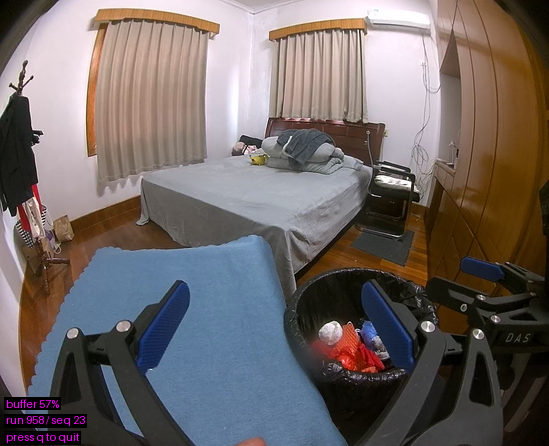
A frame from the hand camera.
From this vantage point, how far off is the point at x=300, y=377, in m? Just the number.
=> 0.276
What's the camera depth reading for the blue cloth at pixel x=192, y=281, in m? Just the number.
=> 0.477
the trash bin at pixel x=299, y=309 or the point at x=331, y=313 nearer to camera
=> trash bin at pixel x=299, y=309
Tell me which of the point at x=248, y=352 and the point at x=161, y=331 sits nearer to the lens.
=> point at x=161, y=331
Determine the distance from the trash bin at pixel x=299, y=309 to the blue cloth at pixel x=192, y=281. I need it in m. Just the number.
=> 0.263
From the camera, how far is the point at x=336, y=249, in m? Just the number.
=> 1.589
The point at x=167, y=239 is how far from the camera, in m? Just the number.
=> 1.645
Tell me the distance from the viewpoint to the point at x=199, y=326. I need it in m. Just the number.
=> 0.362
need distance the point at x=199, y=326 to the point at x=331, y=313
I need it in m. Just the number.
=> 0.320
